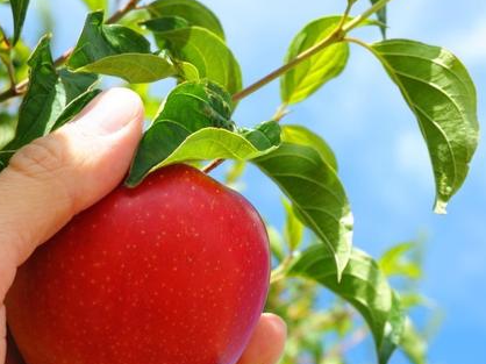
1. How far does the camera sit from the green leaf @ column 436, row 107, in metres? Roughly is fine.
0.45 metres
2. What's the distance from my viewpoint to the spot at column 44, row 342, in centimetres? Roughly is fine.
41 centimetres
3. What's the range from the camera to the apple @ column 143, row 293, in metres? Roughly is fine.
0.40 metres
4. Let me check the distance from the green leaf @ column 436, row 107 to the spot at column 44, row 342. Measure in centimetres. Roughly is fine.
15 centimetres
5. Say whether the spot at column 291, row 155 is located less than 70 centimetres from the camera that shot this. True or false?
true
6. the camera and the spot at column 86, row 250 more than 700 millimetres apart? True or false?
false
